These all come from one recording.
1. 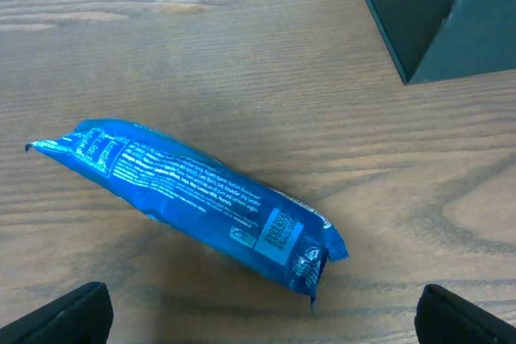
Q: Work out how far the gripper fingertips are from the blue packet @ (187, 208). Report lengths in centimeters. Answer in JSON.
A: {"result_cm": 9}
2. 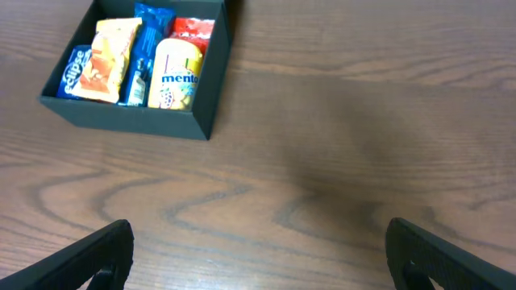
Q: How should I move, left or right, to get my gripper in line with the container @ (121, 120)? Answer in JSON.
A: {"result": "left"}
